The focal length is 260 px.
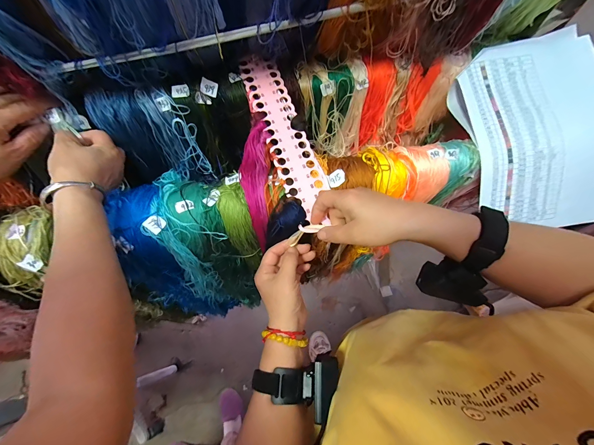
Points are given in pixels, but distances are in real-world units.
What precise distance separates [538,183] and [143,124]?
0.597 meters

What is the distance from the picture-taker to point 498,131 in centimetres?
38.1

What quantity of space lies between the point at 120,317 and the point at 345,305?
1.187 meters

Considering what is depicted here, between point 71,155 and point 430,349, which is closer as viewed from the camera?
point 430,349

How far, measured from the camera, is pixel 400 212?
0.262 metres

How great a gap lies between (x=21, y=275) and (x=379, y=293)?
1.308 m

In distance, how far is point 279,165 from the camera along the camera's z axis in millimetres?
353

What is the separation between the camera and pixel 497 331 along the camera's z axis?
22.4cm

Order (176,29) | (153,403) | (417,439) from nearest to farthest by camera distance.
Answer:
(417,439)
(176,29)
(153,403)

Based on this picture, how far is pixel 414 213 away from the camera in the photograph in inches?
10.22

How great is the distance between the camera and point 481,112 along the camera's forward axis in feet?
1.273

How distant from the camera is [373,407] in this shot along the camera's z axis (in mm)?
192

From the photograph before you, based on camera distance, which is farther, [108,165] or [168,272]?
[168,272]

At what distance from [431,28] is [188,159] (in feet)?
1.348

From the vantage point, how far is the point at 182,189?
35.1 cm

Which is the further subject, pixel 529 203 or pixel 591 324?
pixel 529 203

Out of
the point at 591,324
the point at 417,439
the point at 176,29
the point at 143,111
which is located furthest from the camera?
the point at 143,111

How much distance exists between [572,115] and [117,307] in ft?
2.333

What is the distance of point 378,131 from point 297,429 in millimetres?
477

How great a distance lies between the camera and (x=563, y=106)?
0.441 meters

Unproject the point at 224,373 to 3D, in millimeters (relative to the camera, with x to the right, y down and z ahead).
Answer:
(-317, 663, 1137)

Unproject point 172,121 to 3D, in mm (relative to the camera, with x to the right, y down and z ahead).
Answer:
(-189, -153, 392)

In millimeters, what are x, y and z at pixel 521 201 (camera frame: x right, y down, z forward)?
(336, -32, 386)
